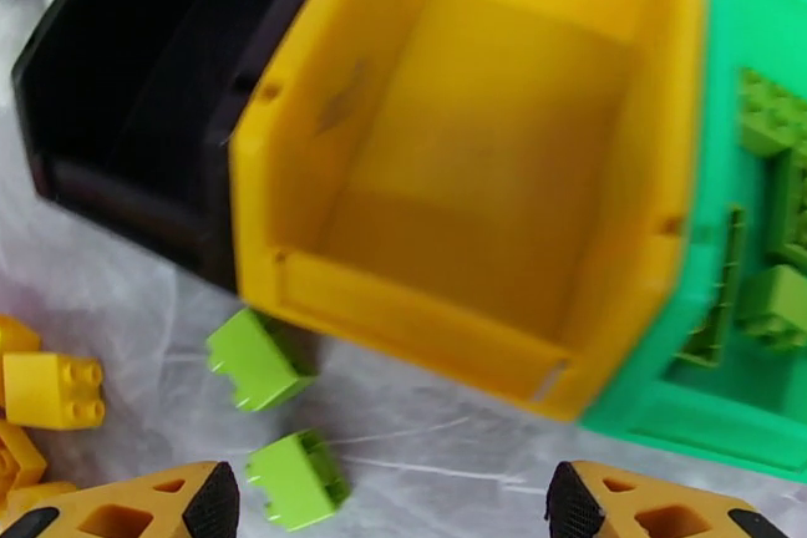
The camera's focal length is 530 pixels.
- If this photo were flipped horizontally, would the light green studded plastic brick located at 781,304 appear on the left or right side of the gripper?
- left
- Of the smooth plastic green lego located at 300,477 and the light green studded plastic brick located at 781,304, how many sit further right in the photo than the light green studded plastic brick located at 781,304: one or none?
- none
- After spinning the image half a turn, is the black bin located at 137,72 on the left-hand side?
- no
